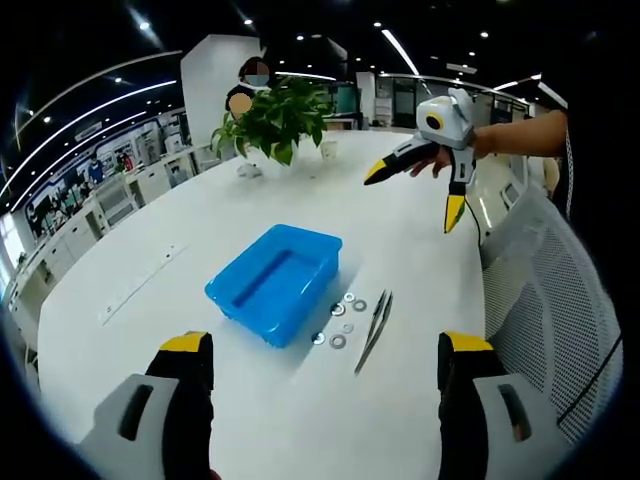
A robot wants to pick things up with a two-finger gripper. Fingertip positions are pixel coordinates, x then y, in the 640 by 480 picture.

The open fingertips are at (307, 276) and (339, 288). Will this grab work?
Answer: Yes

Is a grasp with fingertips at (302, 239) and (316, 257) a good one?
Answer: No

